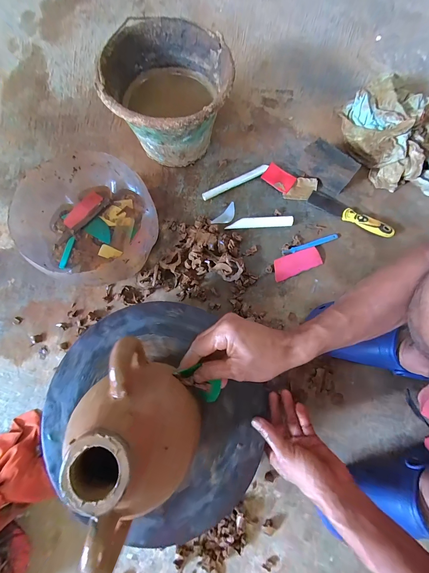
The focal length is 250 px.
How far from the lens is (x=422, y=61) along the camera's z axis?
2.149 feet

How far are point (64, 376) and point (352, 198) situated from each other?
0.684 meters

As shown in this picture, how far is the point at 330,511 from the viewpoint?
29.9 cm

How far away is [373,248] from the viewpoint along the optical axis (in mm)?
550

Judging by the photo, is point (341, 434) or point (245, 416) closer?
point (245, 416)

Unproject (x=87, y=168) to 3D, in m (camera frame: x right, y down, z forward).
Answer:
(-0.259, -0.240, 0.508)

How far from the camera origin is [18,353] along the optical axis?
1.621 ft

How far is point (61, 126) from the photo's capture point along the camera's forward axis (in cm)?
64.1

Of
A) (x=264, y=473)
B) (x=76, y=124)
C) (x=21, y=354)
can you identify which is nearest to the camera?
(x=264, y=473)

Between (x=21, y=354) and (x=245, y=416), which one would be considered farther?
(x=21, y=354)

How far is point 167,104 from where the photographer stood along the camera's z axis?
0.591m

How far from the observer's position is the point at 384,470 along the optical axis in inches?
16.13

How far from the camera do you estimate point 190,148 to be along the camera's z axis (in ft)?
1.781

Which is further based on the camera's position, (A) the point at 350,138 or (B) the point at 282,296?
(A) the point at 350,138

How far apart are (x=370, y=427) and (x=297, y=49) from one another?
0.984 metres

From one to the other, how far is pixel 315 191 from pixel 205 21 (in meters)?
0.719

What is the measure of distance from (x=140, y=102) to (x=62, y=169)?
0.253 metres

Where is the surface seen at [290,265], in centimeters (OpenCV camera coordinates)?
(16.3, -4.5, 53.3)

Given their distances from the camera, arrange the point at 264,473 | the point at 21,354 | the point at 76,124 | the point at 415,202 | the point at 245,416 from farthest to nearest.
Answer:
the point at 76,124
the point at 415,202
the point at 21,354
the point at 264,473
the point at 245,416

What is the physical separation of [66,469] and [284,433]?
0.323 meters

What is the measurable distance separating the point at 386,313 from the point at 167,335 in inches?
12.36

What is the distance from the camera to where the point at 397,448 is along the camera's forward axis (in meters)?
0.456

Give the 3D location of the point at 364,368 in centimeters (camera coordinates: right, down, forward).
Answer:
(29.0, 15.7, 48.2)
